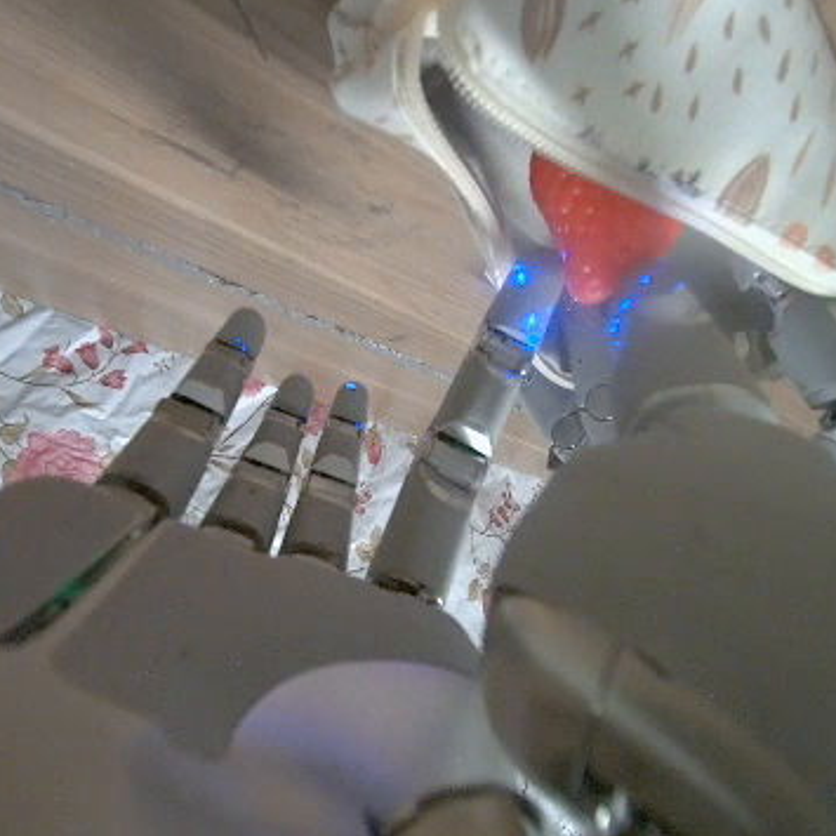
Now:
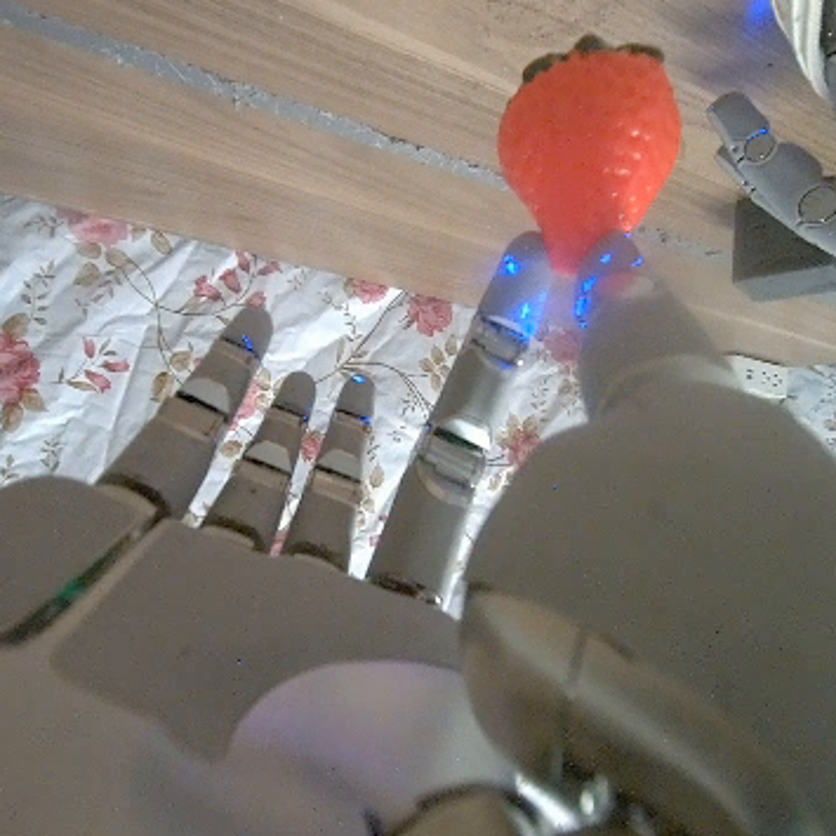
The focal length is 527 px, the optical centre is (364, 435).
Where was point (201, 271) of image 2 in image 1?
[55, 341]
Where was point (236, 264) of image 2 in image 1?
[98, 339]
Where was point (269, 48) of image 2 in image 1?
[69, 185]
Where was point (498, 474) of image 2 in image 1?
hidden
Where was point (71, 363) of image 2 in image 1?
out of view
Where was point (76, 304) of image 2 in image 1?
out of view
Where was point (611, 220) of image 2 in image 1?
moved
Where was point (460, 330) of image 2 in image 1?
hidden
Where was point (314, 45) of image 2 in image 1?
[116, 194]
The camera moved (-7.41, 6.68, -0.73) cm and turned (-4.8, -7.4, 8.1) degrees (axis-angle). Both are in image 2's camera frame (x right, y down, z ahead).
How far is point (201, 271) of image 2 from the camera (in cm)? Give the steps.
In image 1: (55, 341)
Lens distortion: small, but non-square pixels can throw off triangulation
Depth ≈ 54.0 cm
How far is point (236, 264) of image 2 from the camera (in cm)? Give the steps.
In image 1: (98, 339)
Lens distortion: small, but non-square pixels can throw off triangulation
Depth ≈ 55.2 cm
